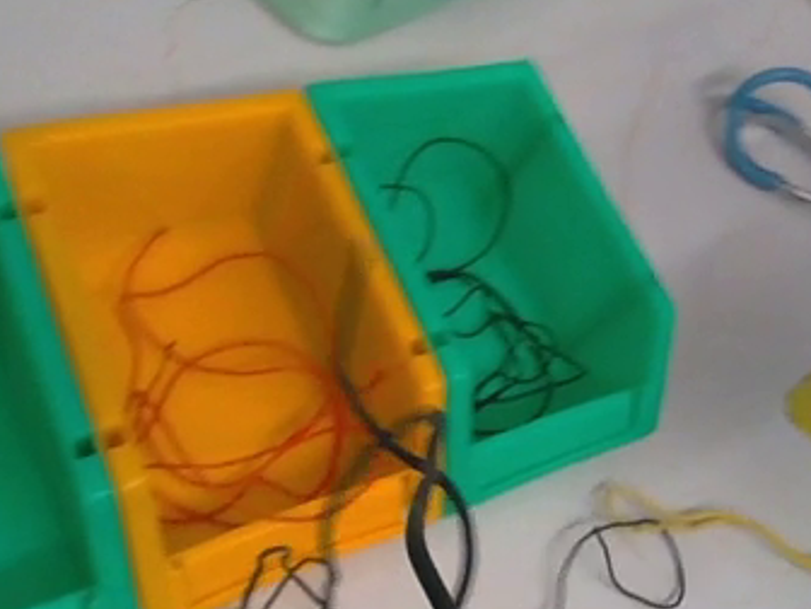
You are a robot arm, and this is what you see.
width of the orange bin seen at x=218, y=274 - 0.120 meters
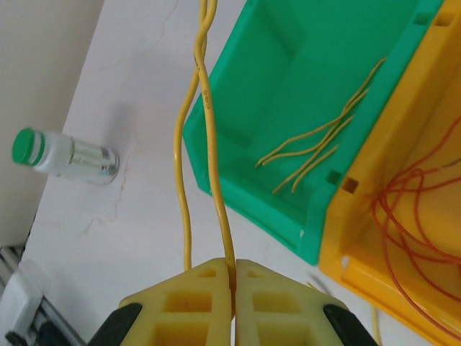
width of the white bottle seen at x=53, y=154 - 0.045 meters
